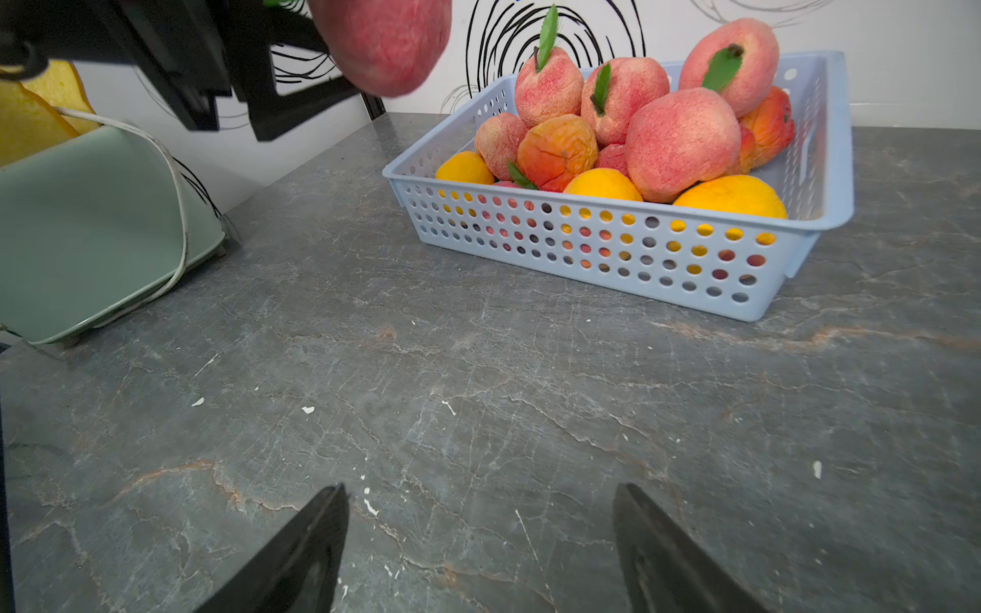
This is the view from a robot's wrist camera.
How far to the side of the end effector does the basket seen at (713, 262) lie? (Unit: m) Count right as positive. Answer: 0.146
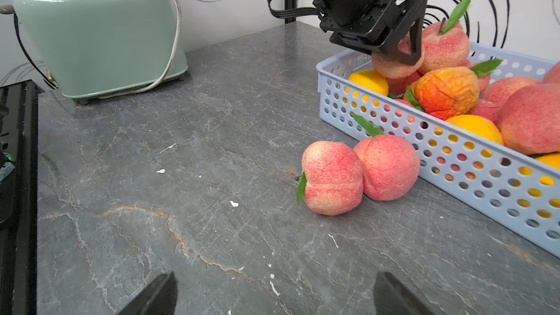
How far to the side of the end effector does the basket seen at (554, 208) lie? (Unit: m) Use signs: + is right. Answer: 0.241
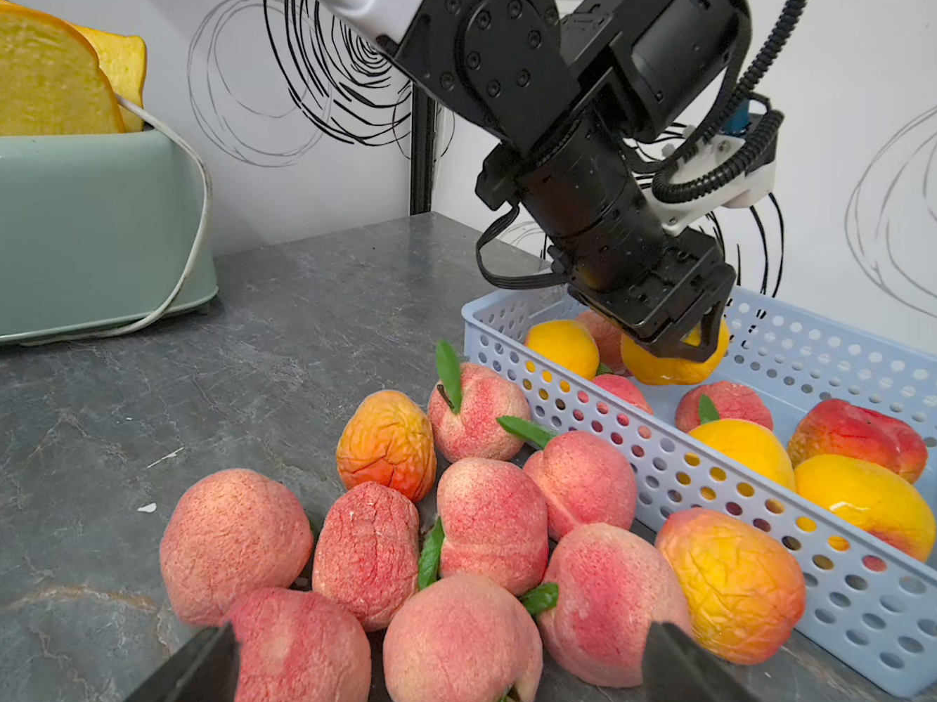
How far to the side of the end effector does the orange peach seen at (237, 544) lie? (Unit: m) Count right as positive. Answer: -0.098
